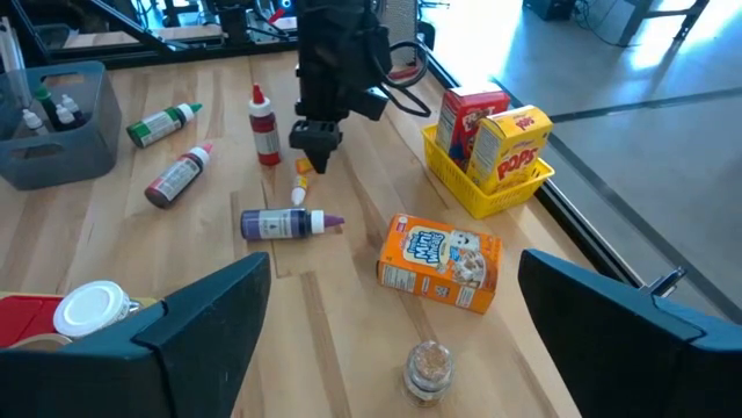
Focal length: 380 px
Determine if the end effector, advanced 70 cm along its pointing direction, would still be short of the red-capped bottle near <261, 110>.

No

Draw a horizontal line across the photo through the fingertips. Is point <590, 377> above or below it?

Below

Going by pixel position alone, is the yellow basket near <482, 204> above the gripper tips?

Yes

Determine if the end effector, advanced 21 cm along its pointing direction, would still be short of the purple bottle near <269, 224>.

Yes

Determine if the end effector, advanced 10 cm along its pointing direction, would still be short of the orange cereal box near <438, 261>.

Yes

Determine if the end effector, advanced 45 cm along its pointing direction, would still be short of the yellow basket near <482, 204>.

No

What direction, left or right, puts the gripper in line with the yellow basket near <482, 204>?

Right

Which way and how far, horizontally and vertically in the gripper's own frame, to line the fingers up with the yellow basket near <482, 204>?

Right by 12.9 cm and down by 10.6 cm

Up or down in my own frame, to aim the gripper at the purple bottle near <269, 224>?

Down

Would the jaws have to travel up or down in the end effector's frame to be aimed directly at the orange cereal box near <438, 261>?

Down

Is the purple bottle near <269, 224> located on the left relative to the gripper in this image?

Yes

